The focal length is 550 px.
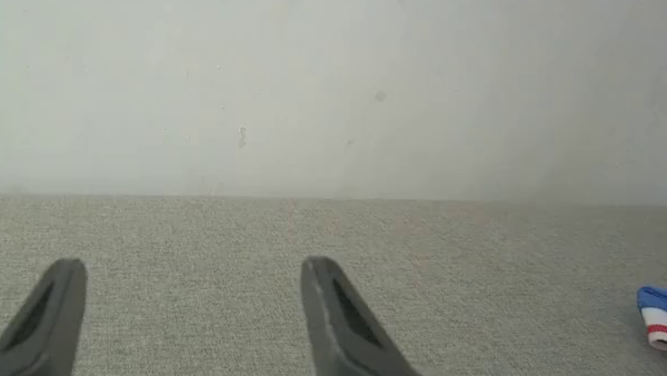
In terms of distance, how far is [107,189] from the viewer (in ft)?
1.60

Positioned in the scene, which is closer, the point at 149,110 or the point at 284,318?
the point at 284,318

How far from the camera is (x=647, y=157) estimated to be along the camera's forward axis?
2.231 feet

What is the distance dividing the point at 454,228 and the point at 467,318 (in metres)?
0.10

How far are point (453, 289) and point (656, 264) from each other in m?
0.16

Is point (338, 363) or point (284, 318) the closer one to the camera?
point (338, 363)

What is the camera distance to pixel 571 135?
24.70 inches

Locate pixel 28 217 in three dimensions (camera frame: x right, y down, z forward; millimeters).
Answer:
(-188, 19, 315)

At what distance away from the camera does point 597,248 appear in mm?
409

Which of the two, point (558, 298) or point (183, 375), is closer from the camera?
point (183, 375)

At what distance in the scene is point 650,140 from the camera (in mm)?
667

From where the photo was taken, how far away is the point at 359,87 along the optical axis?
1.698ft

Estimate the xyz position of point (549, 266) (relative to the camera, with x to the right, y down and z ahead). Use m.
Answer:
(0.129, 0.048, 0.371)

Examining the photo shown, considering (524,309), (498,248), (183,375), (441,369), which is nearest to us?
(183,375)

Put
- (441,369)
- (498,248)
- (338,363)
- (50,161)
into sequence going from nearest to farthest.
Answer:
(338,363) < (441,369) < (498,248) < (50,161)

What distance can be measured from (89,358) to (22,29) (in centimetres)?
29.9

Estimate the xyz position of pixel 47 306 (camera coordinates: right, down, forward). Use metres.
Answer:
(-0.046, 0.019, 0.082)

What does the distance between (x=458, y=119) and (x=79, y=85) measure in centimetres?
35.7

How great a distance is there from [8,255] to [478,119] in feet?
1.48

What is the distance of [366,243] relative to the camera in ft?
1.18

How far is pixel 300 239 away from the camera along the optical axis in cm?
34.6

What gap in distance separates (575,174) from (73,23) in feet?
1.75

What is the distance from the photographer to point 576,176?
661 mm
